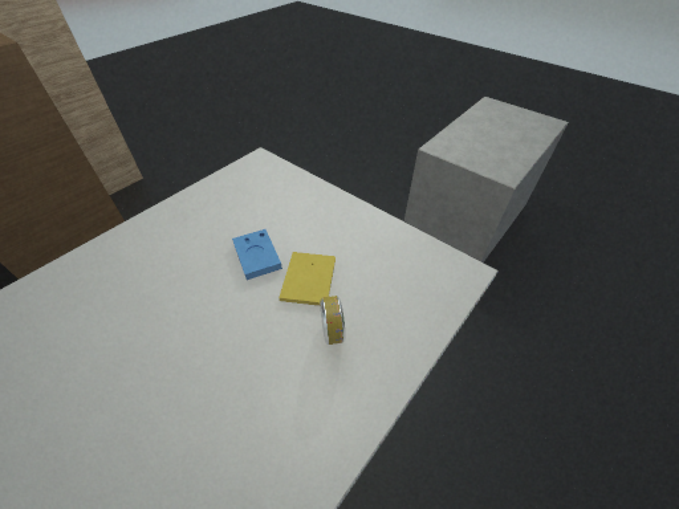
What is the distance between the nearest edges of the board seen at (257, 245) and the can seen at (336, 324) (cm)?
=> 14.7
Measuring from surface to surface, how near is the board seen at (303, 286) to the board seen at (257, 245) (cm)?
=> 1.5
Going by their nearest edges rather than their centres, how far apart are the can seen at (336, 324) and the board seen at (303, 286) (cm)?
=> 2.3
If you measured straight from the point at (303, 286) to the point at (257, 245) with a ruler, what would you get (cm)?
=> 15.3
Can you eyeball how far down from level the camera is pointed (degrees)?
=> 48
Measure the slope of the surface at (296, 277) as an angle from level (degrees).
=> 0
